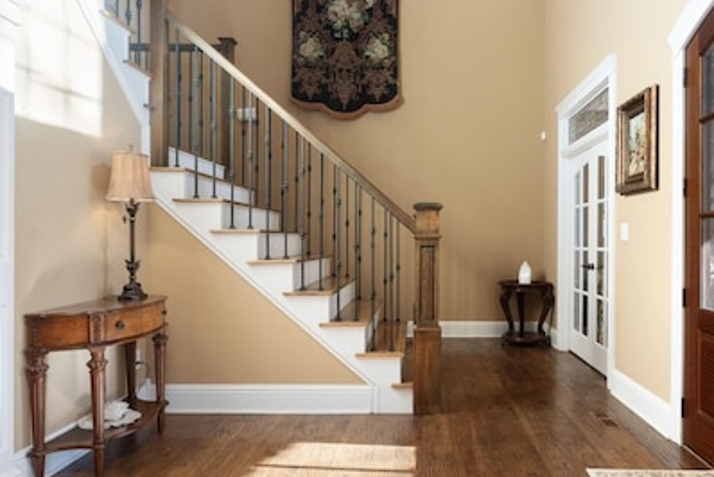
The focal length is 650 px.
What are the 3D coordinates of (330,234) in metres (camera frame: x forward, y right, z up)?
(6.64, -0.25, 0.04)

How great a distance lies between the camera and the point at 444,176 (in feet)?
22.4

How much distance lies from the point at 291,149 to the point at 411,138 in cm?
126

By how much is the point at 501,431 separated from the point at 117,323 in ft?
6.97

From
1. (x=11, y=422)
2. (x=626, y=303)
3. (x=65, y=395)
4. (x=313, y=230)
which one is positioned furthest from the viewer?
(x=313, y=230)

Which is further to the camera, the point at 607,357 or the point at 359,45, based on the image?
the point at 359,45

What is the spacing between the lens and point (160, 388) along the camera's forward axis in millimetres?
3836

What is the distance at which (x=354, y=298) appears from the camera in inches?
217

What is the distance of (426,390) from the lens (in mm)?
4057

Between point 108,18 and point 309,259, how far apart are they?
6.62 feet

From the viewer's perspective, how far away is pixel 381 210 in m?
6.75

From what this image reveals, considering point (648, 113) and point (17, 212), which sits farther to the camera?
point (648, 113)

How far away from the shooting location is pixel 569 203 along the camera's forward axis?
600 centimetres

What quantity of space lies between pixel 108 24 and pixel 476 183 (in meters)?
4.00

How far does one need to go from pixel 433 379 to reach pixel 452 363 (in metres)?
1.58

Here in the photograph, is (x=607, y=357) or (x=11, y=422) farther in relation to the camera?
(x=607, y=357)

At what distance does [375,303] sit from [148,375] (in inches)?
81.5

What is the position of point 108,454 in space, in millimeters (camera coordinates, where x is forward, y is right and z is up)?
(3514, -1283, -1133)

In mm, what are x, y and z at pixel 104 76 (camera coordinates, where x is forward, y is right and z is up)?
(3817, -1389, 903)

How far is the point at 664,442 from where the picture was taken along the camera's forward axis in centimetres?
332

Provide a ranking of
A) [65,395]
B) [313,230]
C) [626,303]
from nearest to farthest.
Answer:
[65,395] < [626,303] < [313,230]

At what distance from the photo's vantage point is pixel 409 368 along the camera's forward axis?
4584 mm

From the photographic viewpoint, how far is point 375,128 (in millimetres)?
6887
